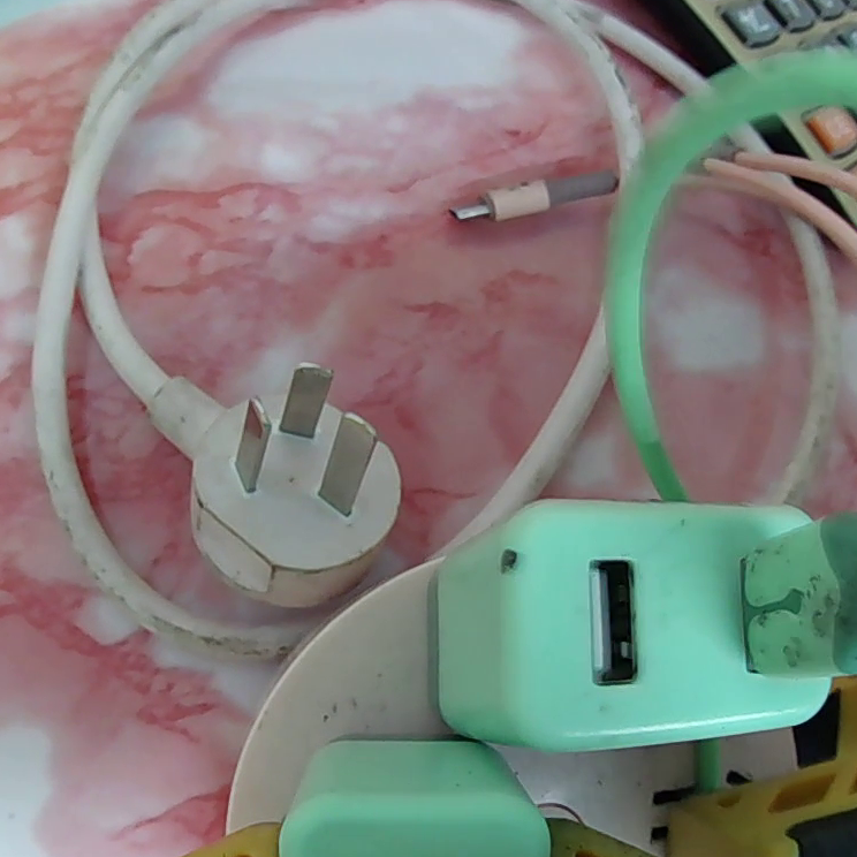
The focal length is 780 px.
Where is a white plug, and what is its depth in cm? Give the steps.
Location: (295, 490)
Opposite edges: (207, 560), (374, 433)
Size in the image = sqrt((374 - 207)^2 + (560 - 433)^2) = 210 px
Real size: about 3.6 cm
Distance from the camera = focal length * real size / size in the image = 780 * 3.6 / 210 = 13.4 cm
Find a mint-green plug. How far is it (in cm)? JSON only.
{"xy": [837, 591], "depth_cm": 6.8}
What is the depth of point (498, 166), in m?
0.173
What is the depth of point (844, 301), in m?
0.183
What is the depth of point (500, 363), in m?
0.164
